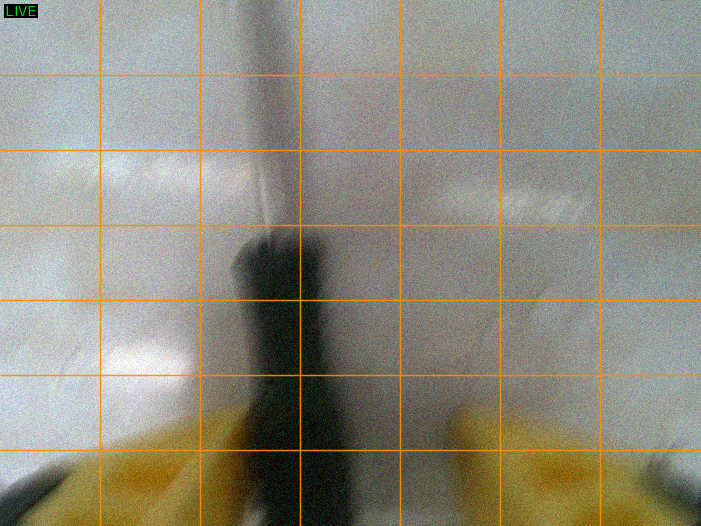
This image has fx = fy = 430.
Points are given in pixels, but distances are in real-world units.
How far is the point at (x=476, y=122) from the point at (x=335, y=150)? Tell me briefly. Roughly 27 mm.
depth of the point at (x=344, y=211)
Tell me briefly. That's 86 mm.
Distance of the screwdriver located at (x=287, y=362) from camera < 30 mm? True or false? false
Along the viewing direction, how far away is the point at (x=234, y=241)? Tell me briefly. Maybe 87 mm.
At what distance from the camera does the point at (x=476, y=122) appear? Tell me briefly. Maybe 82 mm.
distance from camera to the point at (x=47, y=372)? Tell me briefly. It's 93 mm away.
